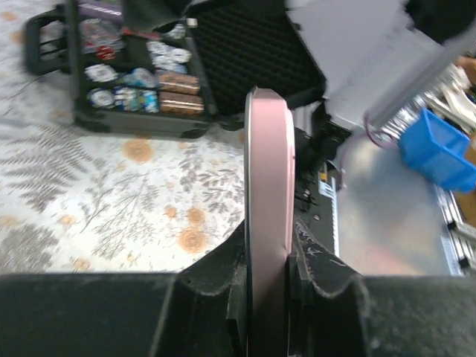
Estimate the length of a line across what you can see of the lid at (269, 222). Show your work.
Real size ~ 1.4 cm
Edges: (244, 222), (292, 222)
Size in pixels = 292 - 244 = 48 px
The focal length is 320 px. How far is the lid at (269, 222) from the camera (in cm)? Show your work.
Distance from the camera = focal length * real size / size in pixels = 320 * 1.4 / 48 = 9.3 cm
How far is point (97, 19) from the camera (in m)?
0.55
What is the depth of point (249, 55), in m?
0.64
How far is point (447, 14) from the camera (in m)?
0.41
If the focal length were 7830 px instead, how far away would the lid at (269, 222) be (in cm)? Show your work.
Distance from the camera = focal length * real size / size in pixels = 7830 * 1.4 / 48 = 228.4 cm
